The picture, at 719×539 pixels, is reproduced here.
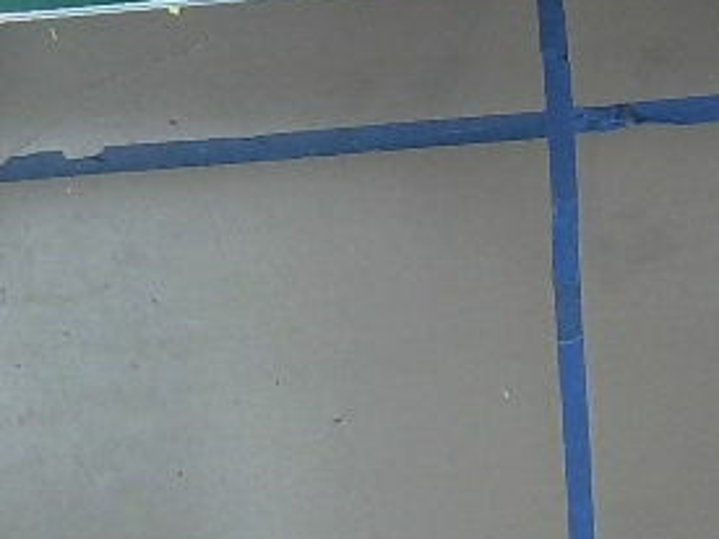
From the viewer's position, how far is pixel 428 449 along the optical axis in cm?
48.1

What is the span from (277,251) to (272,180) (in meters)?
0.03

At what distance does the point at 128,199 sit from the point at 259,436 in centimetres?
10.7

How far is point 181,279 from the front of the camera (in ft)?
1.57

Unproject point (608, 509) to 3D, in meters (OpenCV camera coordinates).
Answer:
(0.100, 0.096, 0.480)

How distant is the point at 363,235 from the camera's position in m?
0.47

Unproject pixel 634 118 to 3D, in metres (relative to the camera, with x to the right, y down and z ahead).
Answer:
(0.104, -0.057, 0.457)

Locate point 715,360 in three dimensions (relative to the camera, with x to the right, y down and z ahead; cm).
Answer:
(13.9, 3.6, 46.9)

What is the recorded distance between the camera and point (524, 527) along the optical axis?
1.586 ft

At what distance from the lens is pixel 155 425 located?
19.15 inches

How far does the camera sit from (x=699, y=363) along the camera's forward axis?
46.9cm

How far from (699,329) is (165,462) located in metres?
0.22

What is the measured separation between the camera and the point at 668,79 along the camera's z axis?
45.5 cm

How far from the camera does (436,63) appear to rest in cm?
45.9

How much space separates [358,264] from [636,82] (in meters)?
0.13

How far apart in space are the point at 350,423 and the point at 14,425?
0.14 meters

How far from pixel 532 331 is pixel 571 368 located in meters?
0.02

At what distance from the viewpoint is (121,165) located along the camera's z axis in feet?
1.55
